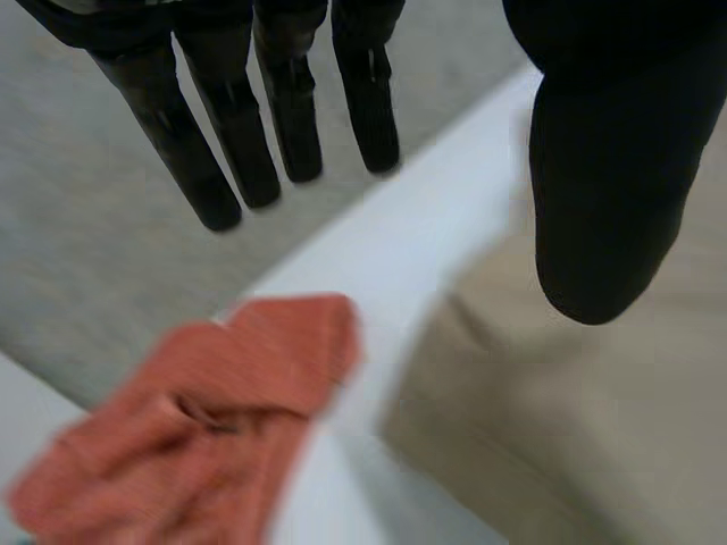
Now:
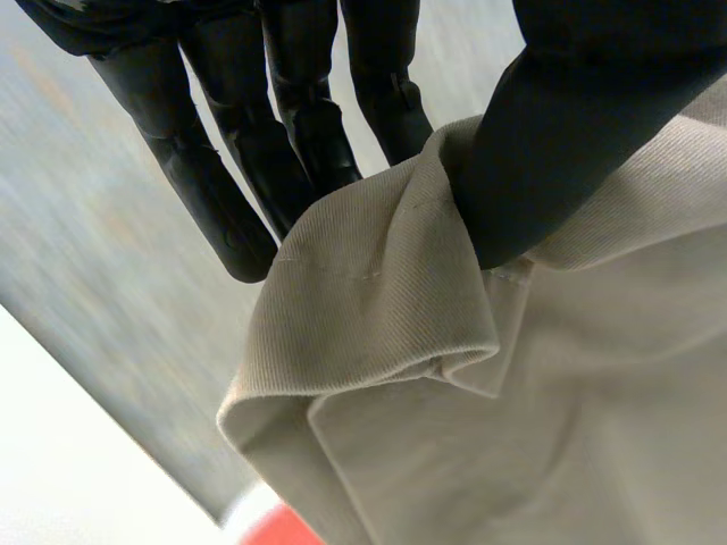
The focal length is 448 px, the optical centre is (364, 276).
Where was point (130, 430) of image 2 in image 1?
[4, 354]
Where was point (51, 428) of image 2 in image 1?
out of view
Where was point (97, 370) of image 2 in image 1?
out of view
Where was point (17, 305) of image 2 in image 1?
out of view
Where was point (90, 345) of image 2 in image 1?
out of view
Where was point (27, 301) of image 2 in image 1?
out of view
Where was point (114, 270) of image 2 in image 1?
out of view
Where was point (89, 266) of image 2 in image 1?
out of view
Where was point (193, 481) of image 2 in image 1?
[83, 400]
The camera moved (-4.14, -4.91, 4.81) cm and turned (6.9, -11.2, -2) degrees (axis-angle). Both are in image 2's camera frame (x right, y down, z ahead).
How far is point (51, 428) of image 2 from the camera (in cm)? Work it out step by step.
Same point in image 1: out of view, so can't triangulate
Depth by eye: about 56.6 cm
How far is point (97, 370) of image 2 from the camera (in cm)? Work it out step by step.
Same point in image 1: out of view, so can't triangulate
Depth by eye: about 60.4 cm
